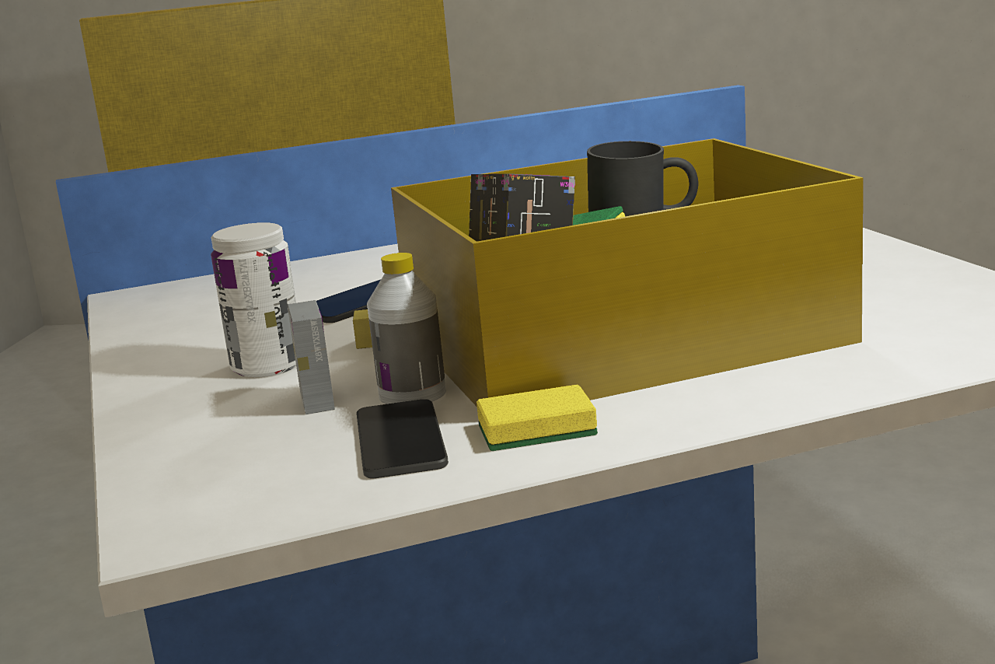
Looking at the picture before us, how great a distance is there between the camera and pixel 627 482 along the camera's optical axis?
3.327ft

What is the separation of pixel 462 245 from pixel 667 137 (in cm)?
87.8

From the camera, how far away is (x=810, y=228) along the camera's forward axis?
1.173m

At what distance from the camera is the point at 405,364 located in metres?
1.159

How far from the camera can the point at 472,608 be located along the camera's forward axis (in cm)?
201.5

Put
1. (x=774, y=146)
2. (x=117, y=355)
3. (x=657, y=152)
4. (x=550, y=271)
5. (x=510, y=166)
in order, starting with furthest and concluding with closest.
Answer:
(x=774, y=146)
(x=510, y=166)
(x=117, y=355)
(x=657, y=152)
(x=550, y=271)

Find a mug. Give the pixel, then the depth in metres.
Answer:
(633, 177), 1.246 metres

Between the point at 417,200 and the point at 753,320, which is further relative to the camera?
the point at 417,200

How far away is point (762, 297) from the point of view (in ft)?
3.862

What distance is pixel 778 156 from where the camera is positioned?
4.300ft

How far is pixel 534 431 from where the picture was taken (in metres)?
1.055

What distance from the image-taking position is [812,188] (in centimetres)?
116.2

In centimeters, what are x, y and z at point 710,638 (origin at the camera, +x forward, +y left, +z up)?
(219.4, -38.5, -55.6)

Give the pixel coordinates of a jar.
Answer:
(255, 298)

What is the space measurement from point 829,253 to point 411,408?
436mm

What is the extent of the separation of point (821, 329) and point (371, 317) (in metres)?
0.447

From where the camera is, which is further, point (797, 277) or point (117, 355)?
point (117, 355)

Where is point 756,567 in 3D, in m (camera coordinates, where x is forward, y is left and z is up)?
(2.552, -0.547, -0.496)

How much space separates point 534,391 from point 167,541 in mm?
352
